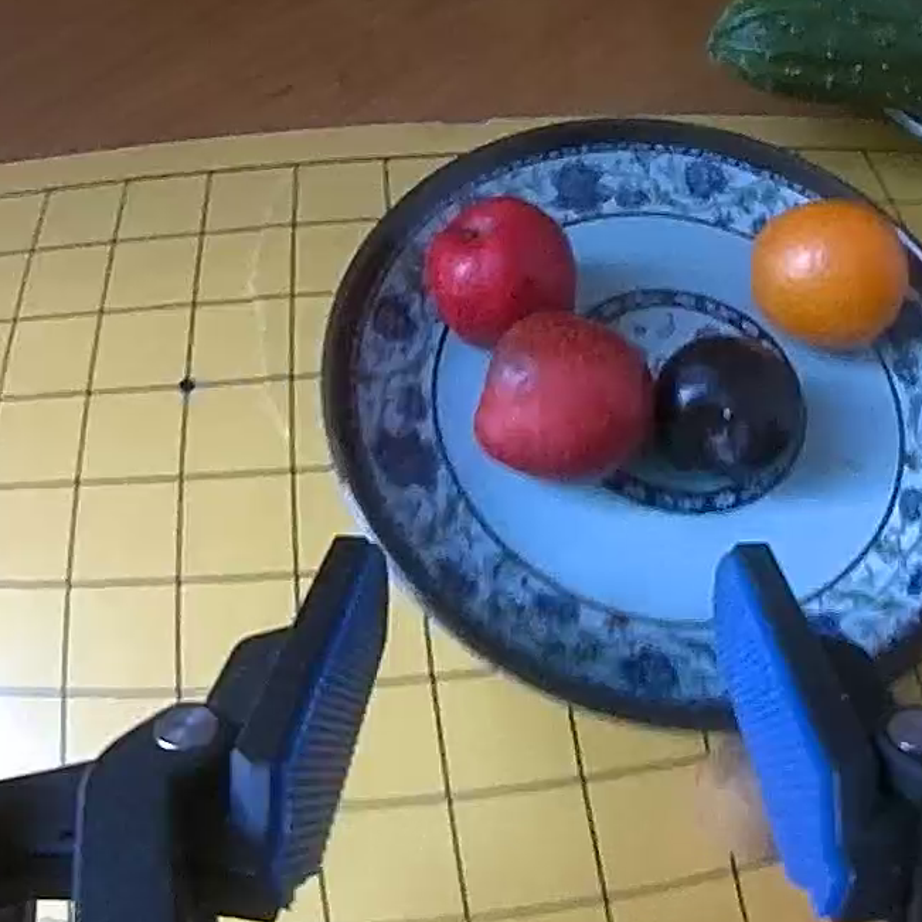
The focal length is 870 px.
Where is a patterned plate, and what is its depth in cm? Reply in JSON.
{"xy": [577, 588], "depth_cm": 15.5}
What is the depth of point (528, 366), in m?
0.149
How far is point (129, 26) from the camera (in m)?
0.260
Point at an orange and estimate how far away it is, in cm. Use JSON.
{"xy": [829, 262], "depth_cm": 17.3}
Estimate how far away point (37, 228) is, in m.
0.198
